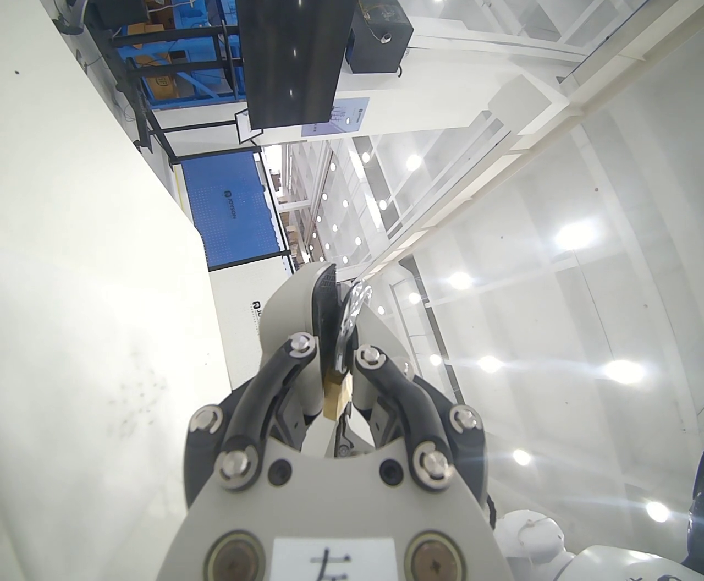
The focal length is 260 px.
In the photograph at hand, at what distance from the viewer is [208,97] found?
2388mm

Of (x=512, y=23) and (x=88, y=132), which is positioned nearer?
(x=88, y=132)

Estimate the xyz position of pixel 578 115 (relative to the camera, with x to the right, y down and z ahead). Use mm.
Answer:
(3440, -2541, 3513)

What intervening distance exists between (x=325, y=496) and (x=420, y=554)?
0.071 feet

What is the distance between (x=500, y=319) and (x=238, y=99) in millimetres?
4883

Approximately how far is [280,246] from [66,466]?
3182 millimetres

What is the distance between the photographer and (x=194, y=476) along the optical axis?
62 millimetres

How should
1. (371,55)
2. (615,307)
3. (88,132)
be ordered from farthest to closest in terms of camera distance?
(615,307) > (371,55) > (88,132)

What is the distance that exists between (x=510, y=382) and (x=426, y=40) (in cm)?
520.1

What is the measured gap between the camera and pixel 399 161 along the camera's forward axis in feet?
17.083

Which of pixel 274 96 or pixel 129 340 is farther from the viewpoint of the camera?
pixel 274 96

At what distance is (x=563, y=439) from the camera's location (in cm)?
389.6

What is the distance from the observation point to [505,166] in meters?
4.093

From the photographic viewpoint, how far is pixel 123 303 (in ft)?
0.811

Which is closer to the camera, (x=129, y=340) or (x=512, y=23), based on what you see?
(x=129, y=340)

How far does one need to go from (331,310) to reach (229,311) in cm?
311.4

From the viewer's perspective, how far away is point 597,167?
3380mm

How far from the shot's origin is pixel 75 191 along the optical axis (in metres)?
0.203

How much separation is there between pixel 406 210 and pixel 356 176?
1.434 m

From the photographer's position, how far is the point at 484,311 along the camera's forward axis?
4.772m

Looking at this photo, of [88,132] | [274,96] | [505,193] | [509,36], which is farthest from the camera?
[505,193]

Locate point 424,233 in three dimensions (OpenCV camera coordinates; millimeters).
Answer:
(1759, -1220, 5570)

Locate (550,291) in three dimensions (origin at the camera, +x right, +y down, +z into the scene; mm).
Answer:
(3168, 14, 3883)
